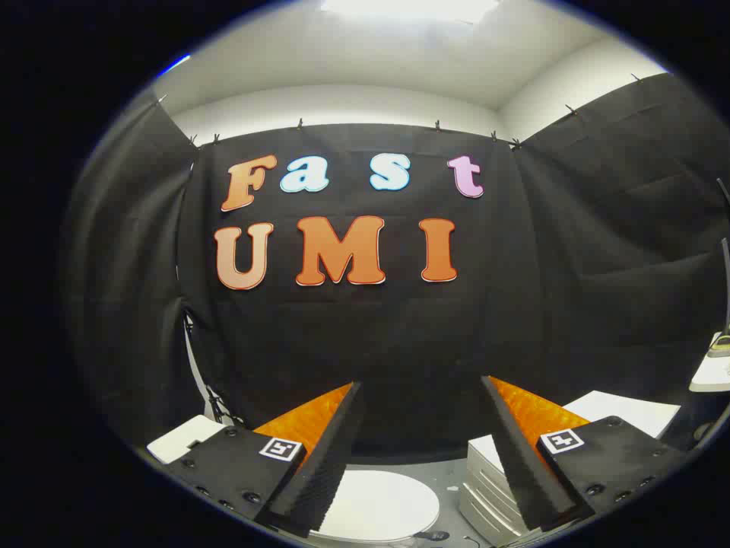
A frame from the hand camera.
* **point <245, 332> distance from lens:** 1196 mm
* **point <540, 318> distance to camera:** 1078 mm
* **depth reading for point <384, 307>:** 1143 mm
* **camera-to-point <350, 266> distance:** 1141 mm
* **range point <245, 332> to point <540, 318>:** 1631 mm
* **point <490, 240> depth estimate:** 1159 mm
